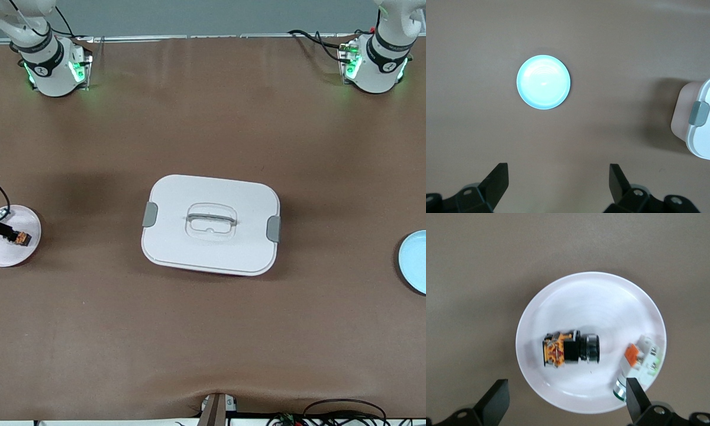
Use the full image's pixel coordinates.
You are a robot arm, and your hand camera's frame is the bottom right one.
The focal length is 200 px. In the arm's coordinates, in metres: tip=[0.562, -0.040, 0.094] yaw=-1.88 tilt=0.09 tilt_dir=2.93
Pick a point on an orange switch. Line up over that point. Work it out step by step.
Orange switch: pixel (568, 348)
Where the gripper would land: (569, 348)
Offset right in the picture ≈ -0.002 m
Offset up in the picture ≈ 0.000 m
Picture right, in the arm's axes = (cos(yaw), sin(yaw)) = (cos(-1.88), sin(-1.88)) = (-0.304, -0.953)
Picture up, in the arm's axes = (-sin(yaw), cos(yaw)) = (0.953, -0.304)
Move = offset right × picture right + offset up × picture up = -0.002 × (-0.304, -0.953) + 0.000 × (0.953, -0.304) = (0.001, 0.002) m
Target = tip + move = (0.562, -0.040) + (0.001, 0.002) = (0.563, -0.038) m
Length of the move = √(0.001² + 0.002²) = 0.002 m
Lined up already (within 0.02 m)? 0.002 < 0.02, so yes
